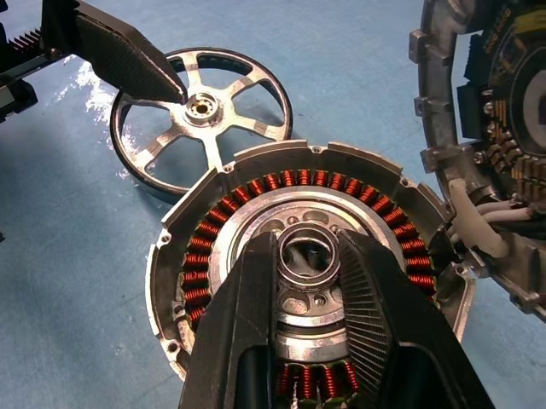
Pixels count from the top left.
Q1. Would the spot at (503, 55) be farther from the viewpoint than the spot at (194, 306)?
[A] No
[B] Yes
A1. A

Q2. Give the depth of the motor housing at (299, 281) relative to the camera.
[A] 9.5 cm
[B] 1.5 cm
[C] 2.8 cm
[D] 5.1 cm
A2. A

Q3. What's the spatial distance between the motor housing at (299, 281) and the spot at (375, 394)?
[A] 3.6 cm
[B] 1.7 cm
[C] 15.8 cm
[D] 7.5 cm
A3. A

Q4. How far off is the spot at (375, 394) from whoever took this picture?
[A] 3.7 cm
[B] 11.7 cm
[C] 6.6 cm
[D] 20.8 cm
A4. C

Q5. Depth estimate for the spot at (402, 237), please.
[A] 43.6 cm
[B] 86.9 cm
[C] 11.0 cm
[D] 21.9 cm
A5. C

Q6. Depth to the spot at (441, 202), please.
[A] 41.9 cm
[B] 16.8 cm
[C] 10.7 cm
[D] 26.5 cm
A6. C

